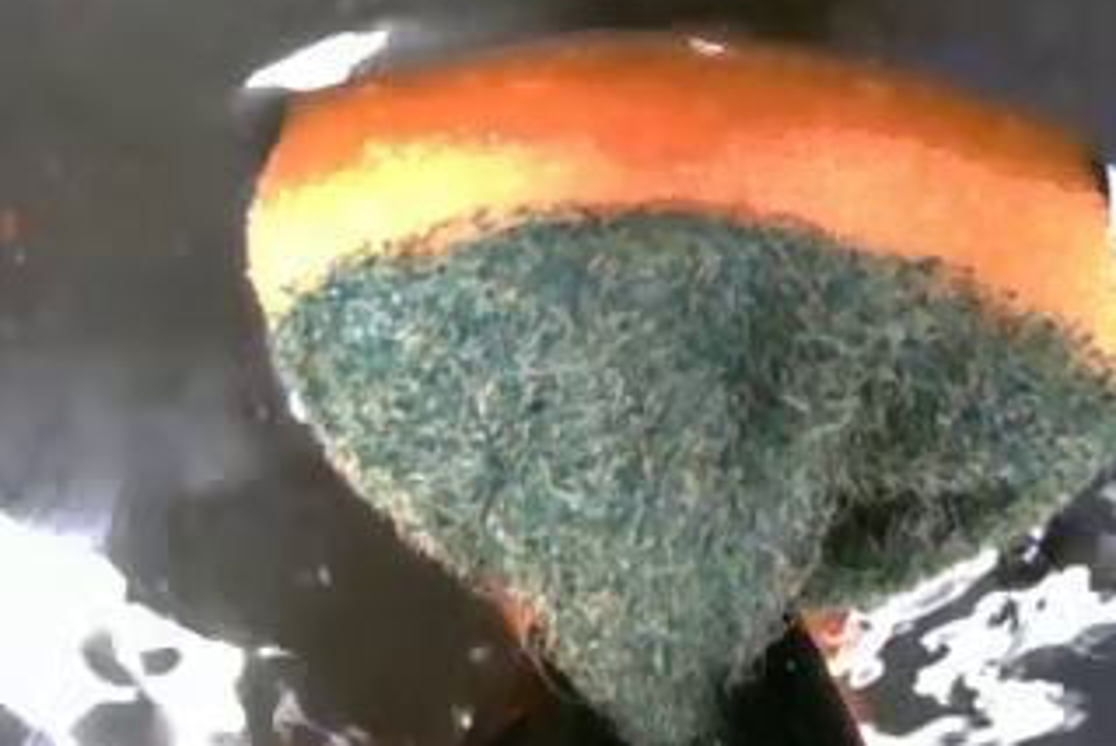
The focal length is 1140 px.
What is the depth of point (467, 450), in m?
0.074
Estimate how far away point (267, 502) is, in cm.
9.0
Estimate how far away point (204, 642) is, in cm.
9.2
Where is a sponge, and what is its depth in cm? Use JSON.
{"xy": [708, 337], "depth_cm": 7.3}
